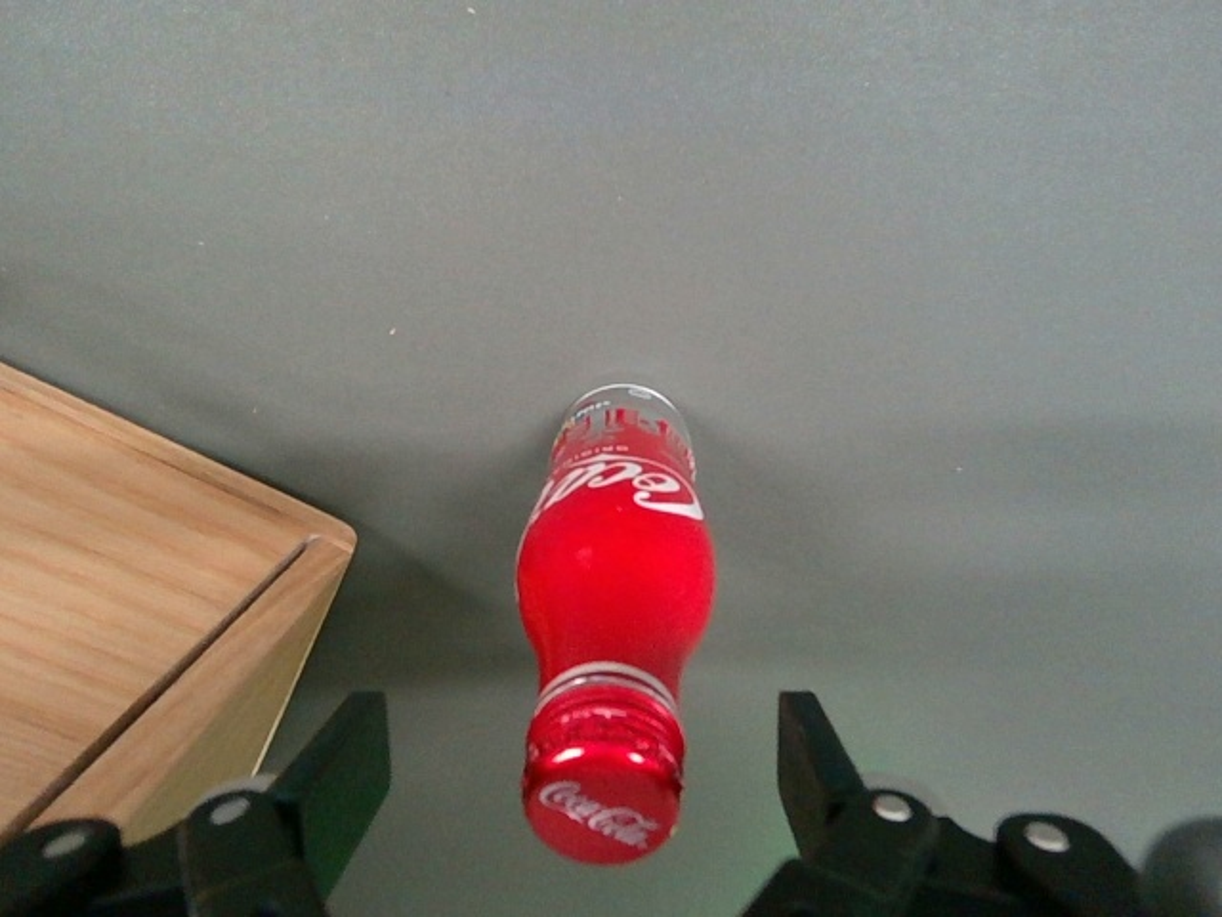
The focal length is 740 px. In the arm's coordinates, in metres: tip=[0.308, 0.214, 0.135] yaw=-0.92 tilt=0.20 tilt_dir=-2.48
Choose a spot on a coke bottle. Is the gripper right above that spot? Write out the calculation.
Coke bottle: at (615, 575)
Where the gripper would land: (573, 712)
Error right in the picture ≈ 0.009 m
Error up in the picture ≈ 0.023 m
Picture right, in the arm's axes = (cos(yaw), sin(yaw)) = (cos(-0.92), sin(-0.92)) = (0.606, -0.796)
Picture up, in the arm's axes = (-sin(yaw), cos(yaw)) = (0.796, 0.606)
Move = error right * picture right + error up * picture up = 0.009 * (0.606, -0.796) + 0.023 * (0.796, 0.606) = (0.024, 0.007) m
Target = tip + move = (0.308, 0.214) + (0.024, 0.007) = (0.332, 0.221) m
Length of the move = sqrt(0.024^2 + 0.007^2) = 0.025 m
Lined up (within 0.02 m)? 0.025 >= 0.02, so no
